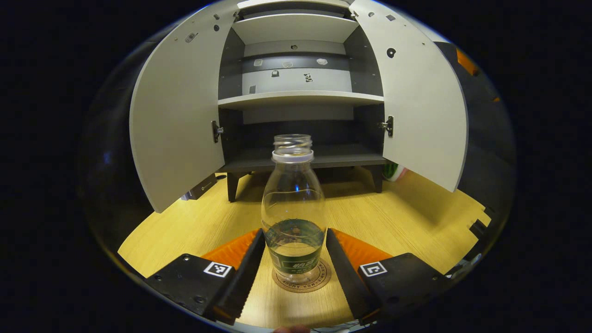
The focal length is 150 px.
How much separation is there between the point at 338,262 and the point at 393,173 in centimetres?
50.5

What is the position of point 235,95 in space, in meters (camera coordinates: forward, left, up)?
(0.475, 0.232, 0.319)

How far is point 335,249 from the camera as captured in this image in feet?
0.328

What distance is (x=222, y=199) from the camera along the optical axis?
44.8 centimetres

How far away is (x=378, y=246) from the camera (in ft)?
0.750

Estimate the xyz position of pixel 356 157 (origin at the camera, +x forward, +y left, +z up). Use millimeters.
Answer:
(385, -170, 33)

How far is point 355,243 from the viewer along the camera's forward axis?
0.097 meters

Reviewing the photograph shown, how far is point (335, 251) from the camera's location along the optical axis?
9.9cm

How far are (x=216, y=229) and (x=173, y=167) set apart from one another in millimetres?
213

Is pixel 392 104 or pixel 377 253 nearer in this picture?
pixel 377 253

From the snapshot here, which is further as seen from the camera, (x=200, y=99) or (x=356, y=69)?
(x=356, y=69)

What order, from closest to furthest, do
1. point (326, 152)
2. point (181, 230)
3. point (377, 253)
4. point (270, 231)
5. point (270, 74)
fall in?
point (377, 253), point (270, 231), point (181, 230), point (326, 152), point (270, 74)

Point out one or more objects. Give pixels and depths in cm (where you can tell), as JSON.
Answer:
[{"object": "round coaster", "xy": [301, 281]}, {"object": "wooden tabletop", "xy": [407, 222], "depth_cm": 27.6}, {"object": "cabinet", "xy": [300, 96], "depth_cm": 33.7}]

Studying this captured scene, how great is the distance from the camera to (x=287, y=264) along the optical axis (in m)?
0.108

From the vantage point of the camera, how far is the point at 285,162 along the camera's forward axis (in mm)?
100

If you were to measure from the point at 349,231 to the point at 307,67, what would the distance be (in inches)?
28.09

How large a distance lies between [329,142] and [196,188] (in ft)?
1.841

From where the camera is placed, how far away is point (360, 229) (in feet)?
0.948
